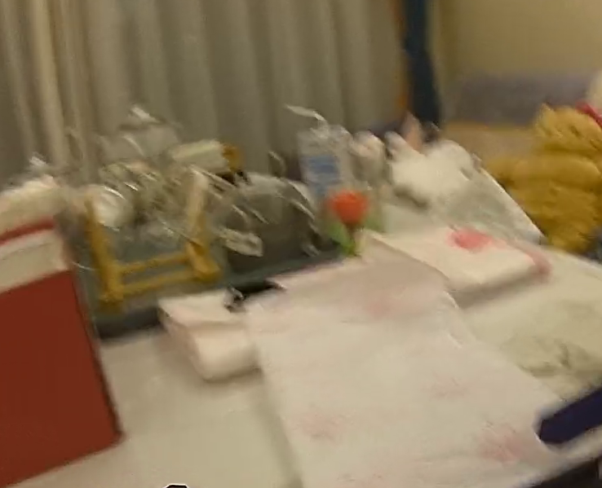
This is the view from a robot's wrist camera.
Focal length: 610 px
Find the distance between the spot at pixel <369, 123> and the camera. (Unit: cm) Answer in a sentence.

Seen from the camera, the spot at pixel <369, 123> lies at a depth of 257.7 cm.

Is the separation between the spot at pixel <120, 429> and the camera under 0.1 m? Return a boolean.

False

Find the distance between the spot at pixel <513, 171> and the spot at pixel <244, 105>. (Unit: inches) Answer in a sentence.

Between the spot at pixel <513, 171> and the spot at pixel <244, 105>, the distance is 43.7 in.

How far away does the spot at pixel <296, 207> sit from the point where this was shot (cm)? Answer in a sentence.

The depth of the spot at pixel <296, 207> is 59.8 cm.

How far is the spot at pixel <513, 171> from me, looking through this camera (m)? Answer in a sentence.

The camera is separated from the spot at pixel <513, 171> by 1.717 m.

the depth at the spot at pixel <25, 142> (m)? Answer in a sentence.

Measured from the camera, the spot at pixel <25, 142> is 2.080 m away.

